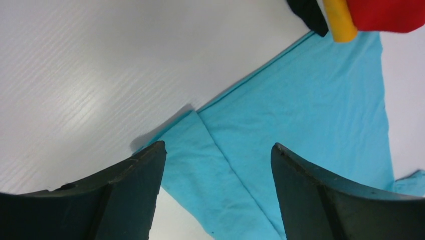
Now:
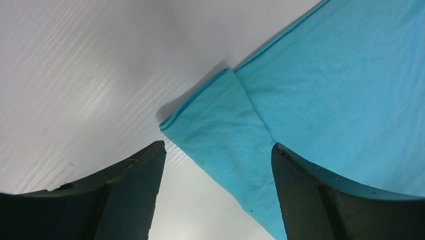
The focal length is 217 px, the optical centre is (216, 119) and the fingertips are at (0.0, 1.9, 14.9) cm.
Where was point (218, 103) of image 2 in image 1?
[183, 138]
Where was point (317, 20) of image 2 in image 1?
[267, 75]
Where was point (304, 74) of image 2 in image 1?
[258, 115]
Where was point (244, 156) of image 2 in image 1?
[206, 183]
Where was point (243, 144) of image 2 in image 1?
[205, 172]
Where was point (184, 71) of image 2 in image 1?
[155, 111]
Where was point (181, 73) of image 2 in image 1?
[153, 112]
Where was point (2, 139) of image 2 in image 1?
out of view
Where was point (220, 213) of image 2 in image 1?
[183, 234]
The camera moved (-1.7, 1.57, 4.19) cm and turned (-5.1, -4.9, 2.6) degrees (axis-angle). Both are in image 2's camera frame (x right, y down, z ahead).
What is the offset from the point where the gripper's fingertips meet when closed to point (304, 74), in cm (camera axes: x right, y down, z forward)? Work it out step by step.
Match in image 1: (258, 115)
Lens distortion: small
Corrected for the turn = (258, 115) rotated by (5.1, 4.9, -2.6) degrees = (277, 93)
Parallax in x = 277 − 304 = -27 px
Pixels from centre = 277 − 216 = 61 px
Depth = (focal length × move right − pixels from centre × move ahead) ÷ parallax = (217 × (-1.7) − 61 × 4.19) ÷ (-27) = (-368.9 − 255.59) ÷ (-27) = -624.49 ÷ (-27) = 23.1 cm
Right of the camera ≈ 9.5 cm
Down from the camera ≈ -4.9 cm
Offset = (right, down, depth) − fingertips = (9.5, -4.9, 23.1) − (0.0, 1.9, 14.9) = (9.5, -6.8, 8.2) cm
Between the fingers? no
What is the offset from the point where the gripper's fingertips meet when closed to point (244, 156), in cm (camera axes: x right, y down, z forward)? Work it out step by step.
Match in image 1: (206, 183)
Lens distortion: small
Corrected for the turn = (206, 183) rotated by (5.1, 4.9, -2.6) degrees = (227, 162)
Parallax in x = 227 − 244 = -17 px
Pixels from centre = 227 − 216 = 11 px
Depth = (focal length × move right − pixels from centre × move ahead) ÷ parallax = (217 × (-1.7) − 11 × 4.19) ÷ (-17) = (-368.9 − 46.09) ÷ (-17) = -414.99 ÷ (-17) = 24.4 cm
Right of the camera = (x − centre x) × depth ÷ focal length = (244 − 216) × 24.4 ÷ 217 = 3.1 cm
Down from the camera = (y − centre y) × depth ÷ focal length = (156 − 119) × 24.4 ÷ 217 = 4.2 cm
Offset = (right, down, depth) − fingertips = (3.1, 4.2, 24.4) − (0.0, 1.9, 14.9) = (3.1, 2.3, 9.5) cm
Between the fingers? no
